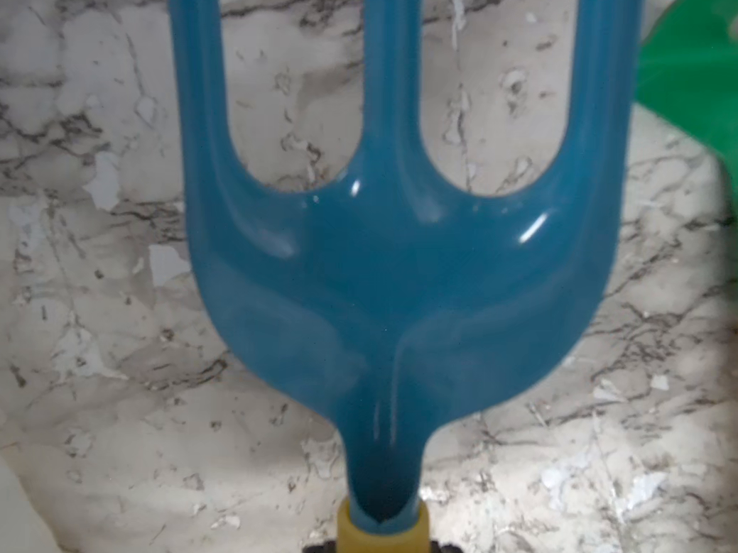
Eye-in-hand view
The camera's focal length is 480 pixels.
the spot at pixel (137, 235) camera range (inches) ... 5
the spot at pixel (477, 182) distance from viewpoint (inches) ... 5
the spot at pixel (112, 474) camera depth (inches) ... 5
